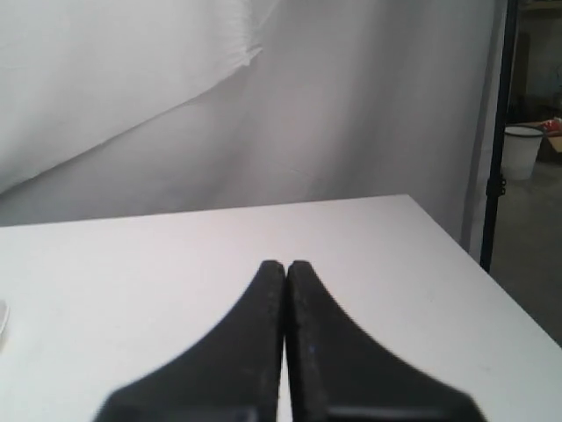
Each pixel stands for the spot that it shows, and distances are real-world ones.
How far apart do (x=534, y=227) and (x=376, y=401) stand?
8.010 ft

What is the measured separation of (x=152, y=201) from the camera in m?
0.942

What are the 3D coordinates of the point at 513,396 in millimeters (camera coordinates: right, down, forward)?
(187, 163, 350)

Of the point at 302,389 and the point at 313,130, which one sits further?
the point at 313,130

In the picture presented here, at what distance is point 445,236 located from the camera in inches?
23.56

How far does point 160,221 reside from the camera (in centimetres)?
66.4

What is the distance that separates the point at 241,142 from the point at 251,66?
0.158 meters

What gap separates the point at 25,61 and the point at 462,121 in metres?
0.872

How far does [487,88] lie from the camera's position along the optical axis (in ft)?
3.021

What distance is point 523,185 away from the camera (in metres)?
2.640

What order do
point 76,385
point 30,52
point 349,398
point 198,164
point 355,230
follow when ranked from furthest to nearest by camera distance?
point 198,164
point 30,52
point 355,230
point 76,385
point 349,398

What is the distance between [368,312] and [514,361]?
13.5 cm

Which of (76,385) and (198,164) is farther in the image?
(198,164)

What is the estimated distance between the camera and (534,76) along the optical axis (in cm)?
288.3

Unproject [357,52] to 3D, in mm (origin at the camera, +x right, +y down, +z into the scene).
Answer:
(155, -280, 865)

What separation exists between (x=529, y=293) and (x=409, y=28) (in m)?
1.272

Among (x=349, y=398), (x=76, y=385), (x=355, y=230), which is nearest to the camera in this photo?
(x=349, y=398)

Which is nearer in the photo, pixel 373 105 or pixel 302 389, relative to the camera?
pixel 302 389

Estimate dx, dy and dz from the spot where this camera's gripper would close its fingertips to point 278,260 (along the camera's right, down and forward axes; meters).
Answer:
(-0.003, 0.052, 0.432)

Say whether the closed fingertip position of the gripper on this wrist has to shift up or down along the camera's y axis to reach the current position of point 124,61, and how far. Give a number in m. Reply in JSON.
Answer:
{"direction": "up", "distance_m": 0.281}

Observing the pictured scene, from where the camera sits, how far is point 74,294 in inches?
19.54

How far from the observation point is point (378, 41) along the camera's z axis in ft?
2.827

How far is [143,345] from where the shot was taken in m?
0.417

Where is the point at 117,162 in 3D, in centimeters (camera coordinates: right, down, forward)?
(-33.5, -6.4, 89.5)

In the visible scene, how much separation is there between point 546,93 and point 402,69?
251.0 centimetres

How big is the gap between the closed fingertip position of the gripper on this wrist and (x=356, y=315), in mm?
351

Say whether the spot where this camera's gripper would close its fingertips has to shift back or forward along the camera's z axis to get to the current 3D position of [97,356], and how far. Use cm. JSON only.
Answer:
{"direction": "forward", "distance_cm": 28.7}
